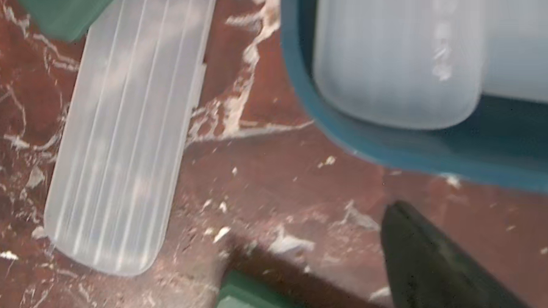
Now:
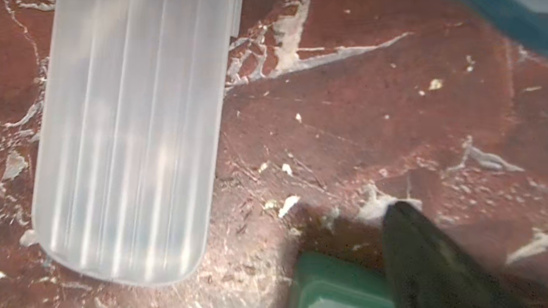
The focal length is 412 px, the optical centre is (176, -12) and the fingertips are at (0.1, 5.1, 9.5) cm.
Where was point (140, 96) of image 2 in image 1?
[127, 139]
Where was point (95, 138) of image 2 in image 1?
[93, 165]
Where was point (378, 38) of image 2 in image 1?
[294, 122]
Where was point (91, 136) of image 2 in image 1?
[91, 164]
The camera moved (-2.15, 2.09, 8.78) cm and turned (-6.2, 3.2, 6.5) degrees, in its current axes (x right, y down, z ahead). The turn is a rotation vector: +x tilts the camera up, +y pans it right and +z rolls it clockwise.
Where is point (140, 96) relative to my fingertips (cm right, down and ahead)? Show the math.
Match in image 1: (127, 139)
Lens distortion: small, but non-square pixels can throw off triangulation
Depth ≈ 18.2 cm
Right of the camera ≈ -1.6 cm
Down from the camera ≈ 4.4 cm
Offset = (right, down, depth) − fingertips = (-1.6, 4.4, 18.2) − (0.1, 5.1, 9.5) = (-1.7, -0.7, 8.7) cm
Between the fingers? no
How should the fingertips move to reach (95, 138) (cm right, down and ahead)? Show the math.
Match in image 1: (93, 165)
Lens distortion: small, but non-square pixels can throw off triangulation
Depth ≈ 18.3 cm
Right of the camera ≈ -3.6 cm
Down from the camera ≈ 6.2 cm
Offset = (right, down, depth) − fingertips = (-3.6, 6.2, 18.3) − (0.1, 5.1, 9.5) = (-3.7, 1.1, 8.8) cm
Between the fingers? no
